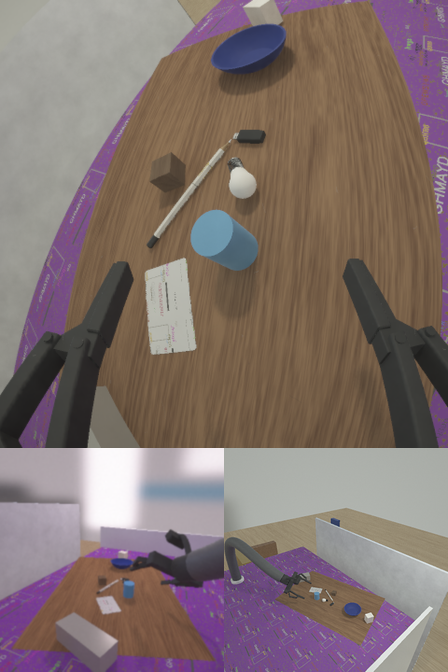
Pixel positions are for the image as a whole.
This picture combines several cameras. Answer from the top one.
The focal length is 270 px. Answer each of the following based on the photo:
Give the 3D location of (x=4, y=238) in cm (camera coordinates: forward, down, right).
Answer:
(46.9, 3.3, -50.5)

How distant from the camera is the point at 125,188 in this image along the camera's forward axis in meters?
0.342

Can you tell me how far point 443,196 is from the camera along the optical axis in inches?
6.05

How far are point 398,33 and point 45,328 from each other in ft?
2.154

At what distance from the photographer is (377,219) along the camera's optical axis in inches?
6.92

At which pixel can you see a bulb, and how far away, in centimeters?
(241, 179), 22.1 centimeters

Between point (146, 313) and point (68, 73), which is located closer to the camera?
point (146, 313)

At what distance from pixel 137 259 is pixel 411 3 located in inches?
20.96

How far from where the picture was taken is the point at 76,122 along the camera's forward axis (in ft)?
1.757

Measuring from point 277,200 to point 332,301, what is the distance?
0.097 meters

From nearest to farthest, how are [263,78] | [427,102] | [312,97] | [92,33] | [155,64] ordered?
[427,102] → [312,97] → [263,78] → [92,33] → [155,64]

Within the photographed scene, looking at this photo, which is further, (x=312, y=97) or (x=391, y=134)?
(x=312, y=97)

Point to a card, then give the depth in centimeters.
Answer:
(169,309), 23.6 centimeters

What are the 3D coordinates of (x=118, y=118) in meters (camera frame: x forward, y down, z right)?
(0.620, -0.271, -0.278)

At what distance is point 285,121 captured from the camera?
0.252 meters

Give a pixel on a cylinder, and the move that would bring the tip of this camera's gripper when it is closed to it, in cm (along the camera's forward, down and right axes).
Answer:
(223,241), offset (6.0, -1.0, -0.7)

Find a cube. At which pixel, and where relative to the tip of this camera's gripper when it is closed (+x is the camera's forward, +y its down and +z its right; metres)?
(168, 173), offset (0.145, -0.073, -0.063)

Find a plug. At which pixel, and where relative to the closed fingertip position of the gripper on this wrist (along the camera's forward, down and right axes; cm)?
(250, 137), offset (13.6, -10.9, 2.0)

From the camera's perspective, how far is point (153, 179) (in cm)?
27.3

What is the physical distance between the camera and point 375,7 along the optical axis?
259 mm

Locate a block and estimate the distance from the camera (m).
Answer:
(263,12), 0.310 m

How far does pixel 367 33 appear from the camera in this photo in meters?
0.246

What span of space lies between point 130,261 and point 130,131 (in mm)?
229
